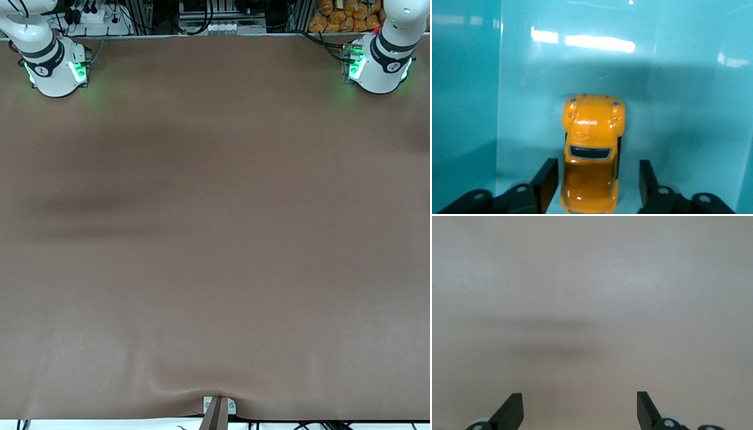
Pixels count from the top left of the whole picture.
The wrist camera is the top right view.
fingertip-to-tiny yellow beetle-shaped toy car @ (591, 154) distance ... 0.02 meters
